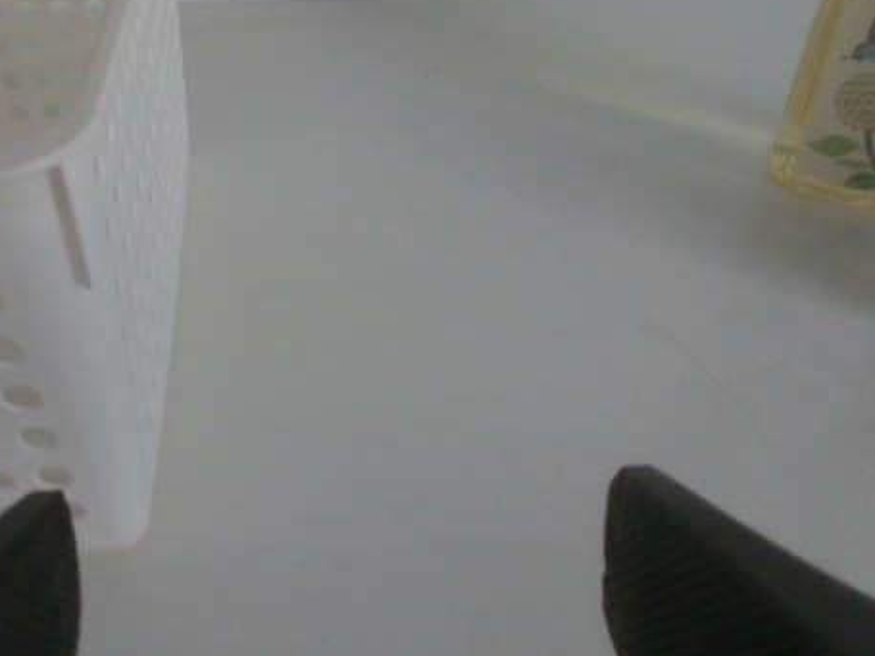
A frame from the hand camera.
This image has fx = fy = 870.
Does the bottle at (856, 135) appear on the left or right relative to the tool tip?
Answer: right
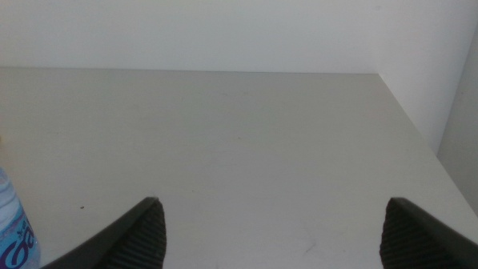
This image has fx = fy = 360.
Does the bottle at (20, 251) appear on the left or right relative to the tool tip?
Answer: left
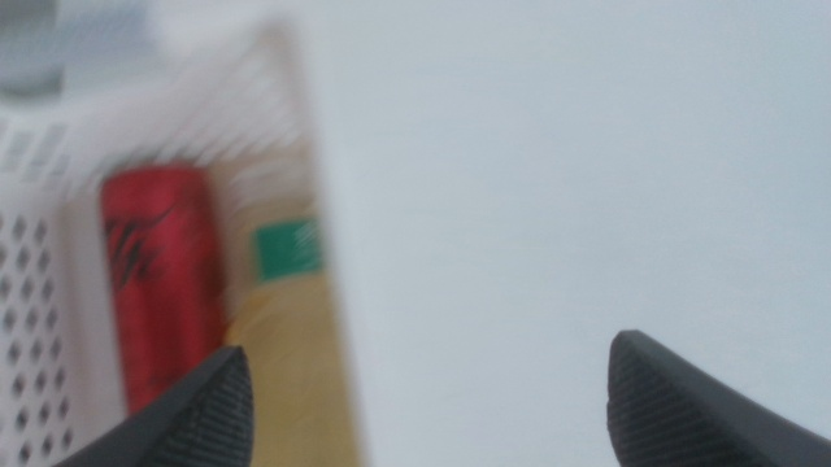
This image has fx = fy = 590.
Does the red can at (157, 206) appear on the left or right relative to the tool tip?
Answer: left
